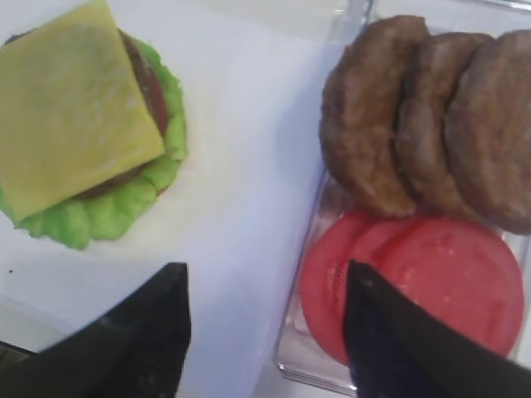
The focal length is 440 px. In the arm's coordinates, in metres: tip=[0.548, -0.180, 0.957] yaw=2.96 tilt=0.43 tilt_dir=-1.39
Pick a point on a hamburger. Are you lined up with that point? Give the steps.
Hamburger: pixel (90, 146)
Going straight down, the gripper lands at: (299, 257)
Gap right in the picture ≈ -0.096 m
Gap up in the picture ≈ 0.054 m
Picture right, in the arm's axes = (cos(yaw), sin(yaw)) = (cos(2.96), sin(2.96)) = (-0.984, 0.181)
Picture up, in the arm's axes = (-sin(yaw), cos(yaw)) = (-0.181, -0.984)
Move = gap right * picture right + gap up * picture up = -0.096 * (-0.984, 0.181) + 0.054 * (-0.181, -0.984) = (0.085, -0.071) m
Goal = tip + move = (0.548, -0.180) + (0.085, -0.071) = (0.633, -0.251) m
Length of the move = sqrt(0.085^2 + (-0.071)^2) = 0.111 m
Lined up (within 0.02 m)? 0.111 >= 0.02, so no
